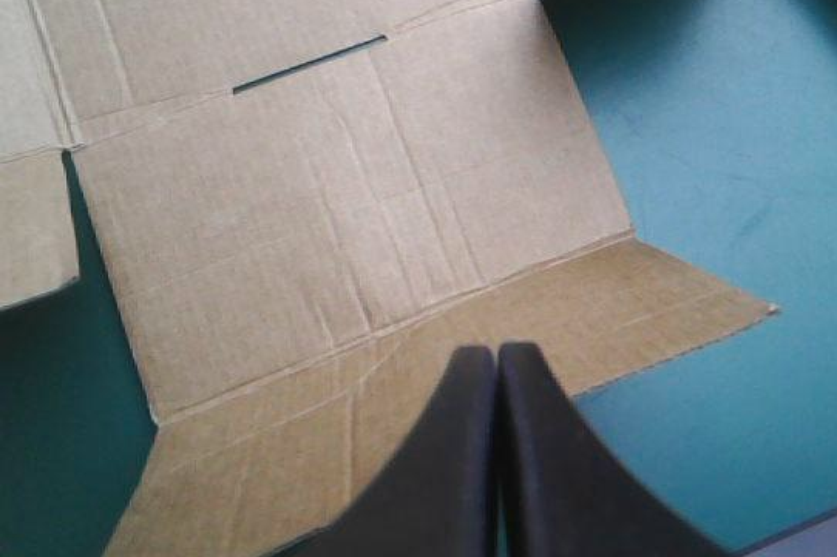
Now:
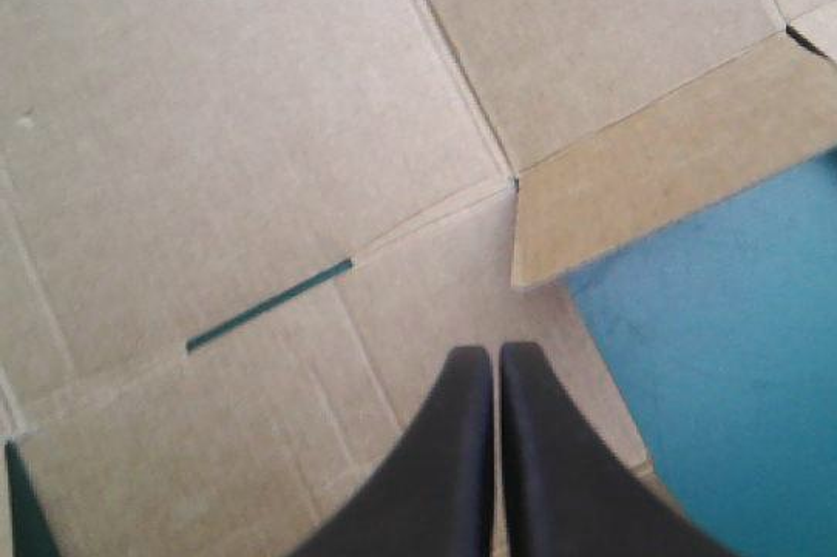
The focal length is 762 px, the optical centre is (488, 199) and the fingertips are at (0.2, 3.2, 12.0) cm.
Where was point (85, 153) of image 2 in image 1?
out of view
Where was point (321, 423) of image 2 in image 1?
[347, 163]
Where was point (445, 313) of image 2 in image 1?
[464, 87]
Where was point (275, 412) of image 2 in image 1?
[307, 149]
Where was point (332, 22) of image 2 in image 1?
out of view
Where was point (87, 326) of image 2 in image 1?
[146, 64]
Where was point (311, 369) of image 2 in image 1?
[342, 119]
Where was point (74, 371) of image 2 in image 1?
[131, 99]
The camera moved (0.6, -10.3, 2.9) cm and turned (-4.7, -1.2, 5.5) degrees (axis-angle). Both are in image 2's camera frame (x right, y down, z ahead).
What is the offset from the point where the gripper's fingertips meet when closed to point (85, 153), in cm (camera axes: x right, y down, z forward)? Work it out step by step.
Match in image 1: out of view, so can't triangulate
Depth ≈ 26.0 cm
Right of the camera ≈ -13.6 cm
Down from the camera ≈ -1.6 cm
Offset = (right, down, depth) − fingertips = (-13.6, -1.6, 26.0) − (0.2, 3.2, 12.0) = (-13.8, -4.8, 14.0) cm
Is that point where the fingertips would close? no
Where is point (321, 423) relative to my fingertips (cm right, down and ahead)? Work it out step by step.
Match in image 1: (347, 163)
Lens distortion: small
With the camera's turn undone = (347, 163) rotated by (4.7, 1.2, -5.5) degrees = (357, 113)
Disparity in y = 113 − 423 = -310 px
Pixels from centre = 113 − 199 = -86 px
Depth = (focal length × move down − pixels from centre × move ahead) ÷ disparity = (762 × (-10.3) − (-86) × 2.9) ÷ (-310) = (-7848.6 − (-249.4)) ÷ (-310) = -7599.2 ÷ (-310) = 24.5 cm
Right of the camera = (x − centre x) × depth ÷ focal length = (321 − 488) × 24.5 ÷ 762 = -5.4 cm
Down from the camera = (y − centre y) × depth ÷ focal length = (423 − 199) × 24.5 ÷ 762 = 7.2 cm
Offset = (right, down, depth) − fingertips = (-5.4, 7.2, 24.5) − (0.2, 3.2, 12.0) = (-5.6, 4.0, 12.5) cm
Is that point where the fingertips would close? no
